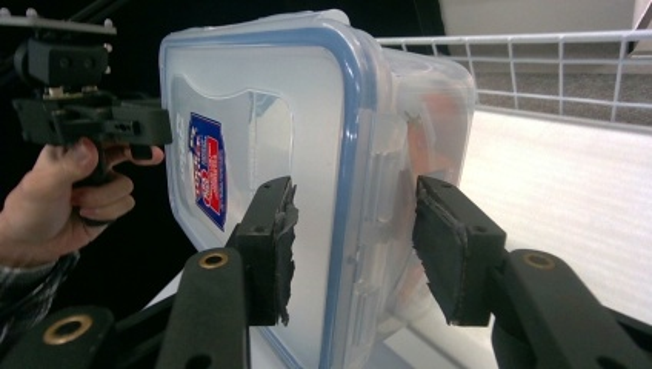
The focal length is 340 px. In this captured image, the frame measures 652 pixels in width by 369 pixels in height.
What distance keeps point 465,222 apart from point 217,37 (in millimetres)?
153

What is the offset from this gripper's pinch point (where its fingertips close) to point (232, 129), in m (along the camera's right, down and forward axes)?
(-0.058, -0.036, 0.066)

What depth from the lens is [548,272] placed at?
6.2 cm

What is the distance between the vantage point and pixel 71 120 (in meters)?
0.215

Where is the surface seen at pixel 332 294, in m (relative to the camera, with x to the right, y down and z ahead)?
(0.002, 0.033, 0.098)

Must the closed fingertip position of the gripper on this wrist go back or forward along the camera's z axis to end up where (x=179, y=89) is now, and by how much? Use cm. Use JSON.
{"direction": "forward", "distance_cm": 11.5}

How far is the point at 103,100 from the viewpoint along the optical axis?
0.870 feet

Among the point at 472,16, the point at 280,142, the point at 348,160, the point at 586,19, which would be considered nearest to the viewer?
the point at 348,160

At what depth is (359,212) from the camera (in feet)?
0.304

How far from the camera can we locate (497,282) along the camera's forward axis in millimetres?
68

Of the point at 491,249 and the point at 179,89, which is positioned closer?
the point at 491,249

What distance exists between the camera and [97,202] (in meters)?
0.274

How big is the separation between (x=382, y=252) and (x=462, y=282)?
0.033 m

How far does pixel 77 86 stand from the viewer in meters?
0.261

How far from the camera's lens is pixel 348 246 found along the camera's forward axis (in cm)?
9.5

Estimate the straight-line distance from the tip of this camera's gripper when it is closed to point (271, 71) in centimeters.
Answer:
5.9

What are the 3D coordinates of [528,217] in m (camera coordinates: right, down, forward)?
(0.222, 0.037, 0.363)

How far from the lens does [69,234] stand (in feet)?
0.927

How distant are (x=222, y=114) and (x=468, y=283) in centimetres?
15.6

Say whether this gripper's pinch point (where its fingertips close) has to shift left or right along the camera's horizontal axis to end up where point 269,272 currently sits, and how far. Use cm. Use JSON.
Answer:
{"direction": "left", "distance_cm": 2.1}

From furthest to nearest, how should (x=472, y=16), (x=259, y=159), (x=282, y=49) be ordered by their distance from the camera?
(x=472, y=16) > (x=259, y=159) > (x=282, y=49)

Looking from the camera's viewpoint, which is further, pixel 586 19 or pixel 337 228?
pixel 586 19

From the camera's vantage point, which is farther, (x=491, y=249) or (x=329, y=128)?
(x=329, y=128)

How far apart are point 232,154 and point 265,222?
0.117m

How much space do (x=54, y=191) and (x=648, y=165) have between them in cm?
54.5

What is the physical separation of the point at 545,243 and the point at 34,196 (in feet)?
1.473

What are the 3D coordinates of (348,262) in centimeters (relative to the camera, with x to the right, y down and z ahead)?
(0.7, 2.2, 9.6)
